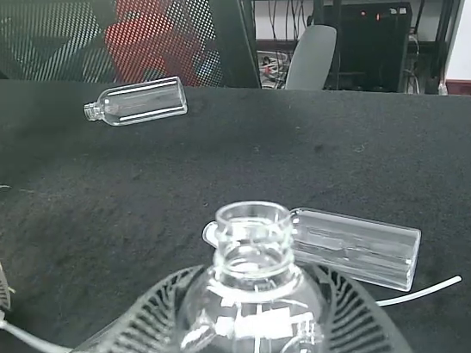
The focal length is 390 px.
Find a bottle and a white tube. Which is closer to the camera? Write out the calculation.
Bottle: pixel (156, 99), depth ~ 41.5 cm
White tube: pixel (408, 297), depth ~ 24.2 cm
Compare the depths: 24.2 < 41.5
Closer to the camera: white tube
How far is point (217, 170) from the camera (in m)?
0.336
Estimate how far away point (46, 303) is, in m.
0.274
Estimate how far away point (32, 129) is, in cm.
41.3
